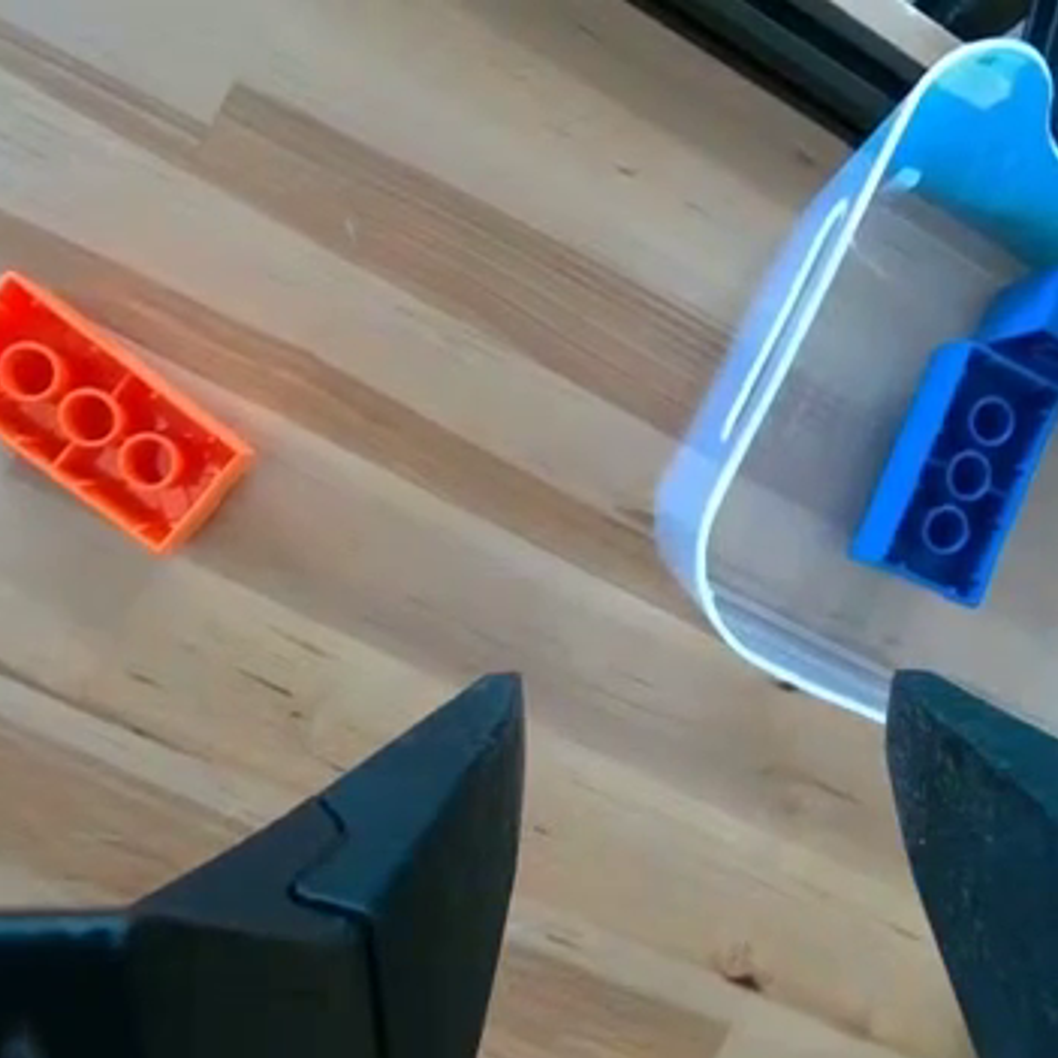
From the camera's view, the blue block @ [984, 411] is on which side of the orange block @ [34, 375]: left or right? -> right
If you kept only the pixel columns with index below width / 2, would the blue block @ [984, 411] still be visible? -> no
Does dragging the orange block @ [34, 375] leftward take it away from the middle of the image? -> yes
